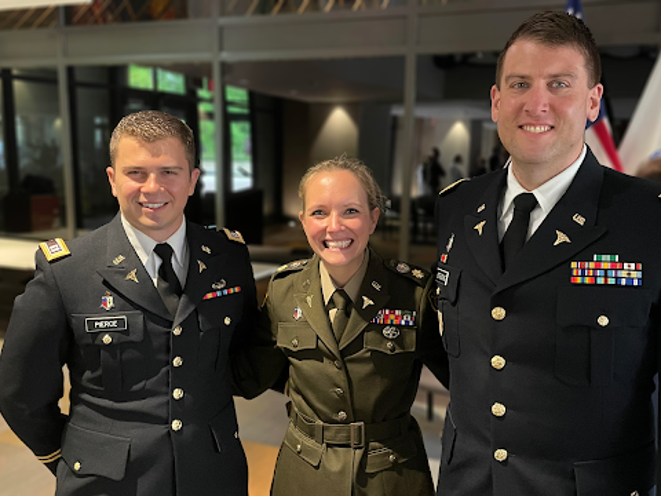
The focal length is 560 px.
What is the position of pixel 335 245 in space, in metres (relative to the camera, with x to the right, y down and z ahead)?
(0.01, -0.01, 1.42)

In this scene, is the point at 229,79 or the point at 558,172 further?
the point at 229,79

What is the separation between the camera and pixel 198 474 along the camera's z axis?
1473 millimetres

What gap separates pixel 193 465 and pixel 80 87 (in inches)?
201

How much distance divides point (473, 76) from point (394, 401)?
3.17 meters

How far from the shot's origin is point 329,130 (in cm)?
469

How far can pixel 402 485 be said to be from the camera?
146 centimetres

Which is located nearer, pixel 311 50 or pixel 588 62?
pixel 588 62

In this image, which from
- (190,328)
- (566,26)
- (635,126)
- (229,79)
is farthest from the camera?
(229,79)

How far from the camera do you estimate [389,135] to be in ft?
14.5

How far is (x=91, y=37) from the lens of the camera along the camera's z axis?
17.7 ft

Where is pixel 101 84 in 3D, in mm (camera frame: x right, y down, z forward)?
(-2189, -1562, 5527)

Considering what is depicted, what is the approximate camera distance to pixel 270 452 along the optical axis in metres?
3.23

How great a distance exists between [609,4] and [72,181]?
5.02 m

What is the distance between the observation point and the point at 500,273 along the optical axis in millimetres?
1198

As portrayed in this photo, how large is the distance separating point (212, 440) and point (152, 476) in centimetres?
17

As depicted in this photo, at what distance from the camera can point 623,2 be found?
143 inches

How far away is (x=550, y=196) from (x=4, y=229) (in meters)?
6.55

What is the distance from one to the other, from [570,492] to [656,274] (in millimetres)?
480

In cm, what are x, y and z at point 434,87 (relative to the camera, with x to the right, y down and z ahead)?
(79, -121, 423)

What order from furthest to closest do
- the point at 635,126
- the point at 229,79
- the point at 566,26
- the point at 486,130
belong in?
the point at 229,79, the point at 486,130, the point at 635,126, the point at 566,26

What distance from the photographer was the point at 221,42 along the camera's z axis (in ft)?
16.2

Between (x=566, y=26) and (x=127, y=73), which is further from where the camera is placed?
(x=127, y=73)
